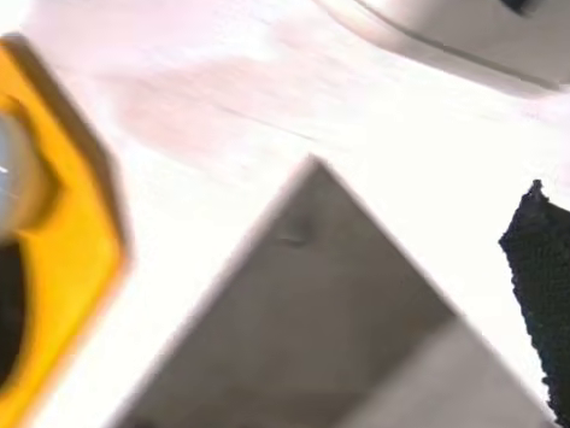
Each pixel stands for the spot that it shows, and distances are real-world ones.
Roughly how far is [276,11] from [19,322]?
1.124 ft

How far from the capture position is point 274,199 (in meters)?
0.490

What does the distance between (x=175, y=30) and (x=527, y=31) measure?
30.6 centimetres

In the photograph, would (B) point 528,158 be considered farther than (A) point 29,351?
No

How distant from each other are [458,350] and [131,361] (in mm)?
253

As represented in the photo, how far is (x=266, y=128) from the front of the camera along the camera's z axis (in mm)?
494

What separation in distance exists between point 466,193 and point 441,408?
112mm

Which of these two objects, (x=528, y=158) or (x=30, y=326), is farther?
(x=30, y=326)

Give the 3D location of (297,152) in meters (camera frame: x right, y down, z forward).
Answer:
(0.005, -0.037, 0.479)

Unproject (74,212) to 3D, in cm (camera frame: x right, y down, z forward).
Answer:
(-17.1, -0.2, 61.2)

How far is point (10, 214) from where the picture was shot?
1.880 feet

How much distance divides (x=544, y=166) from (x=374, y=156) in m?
0.090

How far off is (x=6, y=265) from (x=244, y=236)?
0.859 ft

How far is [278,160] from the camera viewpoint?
1.597 ft

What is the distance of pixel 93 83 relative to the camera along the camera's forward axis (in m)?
0.599

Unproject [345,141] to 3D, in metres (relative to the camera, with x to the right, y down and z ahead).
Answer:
(0.032, -0.041, 0.459)

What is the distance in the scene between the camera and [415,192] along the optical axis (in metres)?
0.433

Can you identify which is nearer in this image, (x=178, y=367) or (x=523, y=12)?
(x=523, y=12)

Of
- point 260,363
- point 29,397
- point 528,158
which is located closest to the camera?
point 528,158

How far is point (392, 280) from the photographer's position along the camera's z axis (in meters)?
0.440

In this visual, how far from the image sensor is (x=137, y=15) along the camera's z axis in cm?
56.8

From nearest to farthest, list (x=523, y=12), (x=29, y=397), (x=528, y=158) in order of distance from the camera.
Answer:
(x=523, y=12)
(x=528, y=158)
(x=29, y=397)

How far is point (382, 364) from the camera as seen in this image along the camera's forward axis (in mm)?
442
